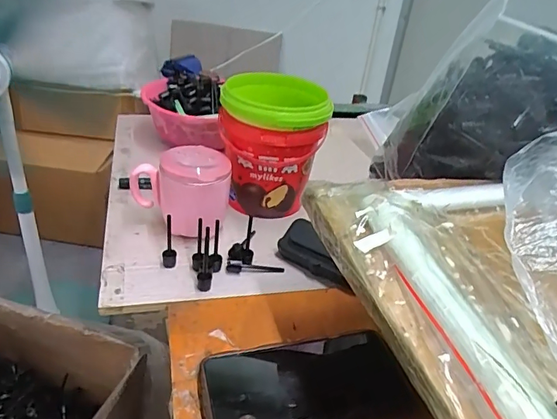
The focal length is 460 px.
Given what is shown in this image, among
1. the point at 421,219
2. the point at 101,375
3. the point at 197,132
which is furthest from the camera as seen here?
the point at 101,375

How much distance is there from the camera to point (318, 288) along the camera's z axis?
1.601 ft

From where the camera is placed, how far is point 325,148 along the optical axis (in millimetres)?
849

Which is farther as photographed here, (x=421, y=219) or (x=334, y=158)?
(x=334, y=158)

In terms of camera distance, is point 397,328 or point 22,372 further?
point 22,372

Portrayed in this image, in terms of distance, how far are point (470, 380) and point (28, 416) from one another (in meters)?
0.866

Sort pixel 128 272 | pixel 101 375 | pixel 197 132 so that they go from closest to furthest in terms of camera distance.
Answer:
1. pixel 128 272
2. pixel 197 132
3. pixel 101 375

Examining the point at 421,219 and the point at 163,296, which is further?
the point at 163,296

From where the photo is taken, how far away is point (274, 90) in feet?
1.987

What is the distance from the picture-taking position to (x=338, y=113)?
3.122 ft

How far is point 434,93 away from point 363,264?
0.718 feet

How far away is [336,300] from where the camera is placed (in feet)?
1.530

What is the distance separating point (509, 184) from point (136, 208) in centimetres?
43.0

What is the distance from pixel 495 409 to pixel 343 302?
0.261m

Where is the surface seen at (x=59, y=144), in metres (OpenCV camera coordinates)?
(-0.747, -0.221, 1.554)

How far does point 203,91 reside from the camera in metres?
0.686

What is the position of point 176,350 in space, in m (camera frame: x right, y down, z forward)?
(-0.088, 0.123, 0.397)

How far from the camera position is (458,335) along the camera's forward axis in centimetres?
23.8

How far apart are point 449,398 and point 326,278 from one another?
275 millimetres

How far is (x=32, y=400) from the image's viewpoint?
856 millimetres

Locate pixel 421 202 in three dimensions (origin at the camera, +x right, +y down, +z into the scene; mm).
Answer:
(107, -5, 345)

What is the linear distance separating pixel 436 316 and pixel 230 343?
214 millimetres

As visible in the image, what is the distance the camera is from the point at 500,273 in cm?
30.7
